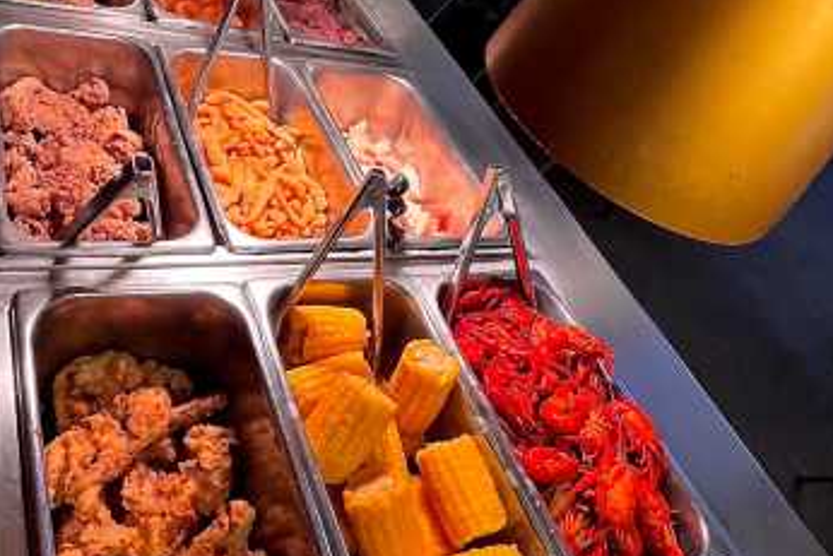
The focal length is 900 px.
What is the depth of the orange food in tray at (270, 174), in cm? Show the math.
Edges: (220, 89), (293, 242)
True size ≈ 17.2 cm
Size in the image = √((293 − 220)² + (242 − 89)²) = 170 px
Depth = focal length × true size ÷ size in the image = 900 × 17.2 ÷ 170 = 91.1 cm
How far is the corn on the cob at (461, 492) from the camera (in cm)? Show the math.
Edges: (442, 440), (481, 542)
True size ≈ 8.0 cm
Size in the image = √((481 − 442)² + (542 − 440)²) = 109 px
Depth = focal length × true size ÷ size in the image = 900 × 8.0 ÷ 109 = 66.1 cm
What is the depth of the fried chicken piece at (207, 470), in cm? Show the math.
Edges: (207, 423), (206, 516)
True size ≈ 6.9 cm
Size in the image = √((207 − 206)² + (516 − 423)²) = 93 px
Depth = focal length × true size ÷ size in the image = 900 × 6.9 ÷ 93 = 66.8 cm
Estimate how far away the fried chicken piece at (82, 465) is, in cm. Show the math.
Edges: (45, 481), (128, 435)
True size ≈ 6.6 cm
Size in the image = √((128 − 45)² + (481 − 435)²) = 95 px
Depth = focal length × true size ÷ size in the image = 900 × 6.6 ÷ 95 = 62.5 cm
